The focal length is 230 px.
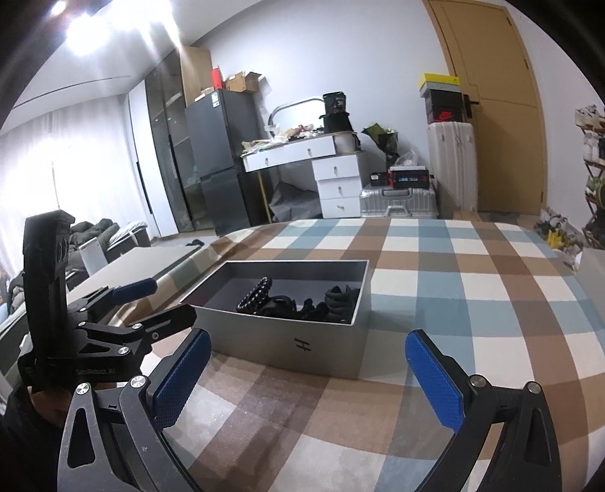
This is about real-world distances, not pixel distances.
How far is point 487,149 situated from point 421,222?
1.701 metres

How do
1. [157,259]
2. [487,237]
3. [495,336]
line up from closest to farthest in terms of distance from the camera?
[495,336] → [487,237] → [157,259]

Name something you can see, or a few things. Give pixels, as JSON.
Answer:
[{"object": "black bead bracelet", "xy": [257, 295]}]

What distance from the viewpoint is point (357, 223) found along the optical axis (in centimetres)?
52.5

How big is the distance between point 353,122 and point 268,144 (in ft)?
2.424

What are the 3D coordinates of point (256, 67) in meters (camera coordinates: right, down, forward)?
(-0.541, -1.999, 1.711)

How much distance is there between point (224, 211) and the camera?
209.5 cm

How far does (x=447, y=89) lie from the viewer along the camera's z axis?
1.012 meters

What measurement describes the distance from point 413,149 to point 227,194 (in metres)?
1.661

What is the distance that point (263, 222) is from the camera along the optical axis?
2.189 m

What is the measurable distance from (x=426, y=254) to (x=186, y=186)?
2633 millimetres

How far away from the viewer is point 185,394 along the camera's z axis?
7.2cm

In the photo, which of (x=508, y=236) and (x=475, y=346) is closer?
(x=475, y=346)

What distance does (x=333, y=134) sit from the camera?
56.61 inches

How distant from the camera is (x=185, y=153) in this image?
2.057 metres

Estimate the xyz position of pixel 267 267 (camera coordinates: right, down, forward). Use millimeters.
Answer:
(-49, 6, 271)

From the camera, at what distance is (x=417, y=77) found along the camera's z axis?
4.145ft

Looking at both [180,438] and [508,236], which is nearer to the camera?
[180,438]
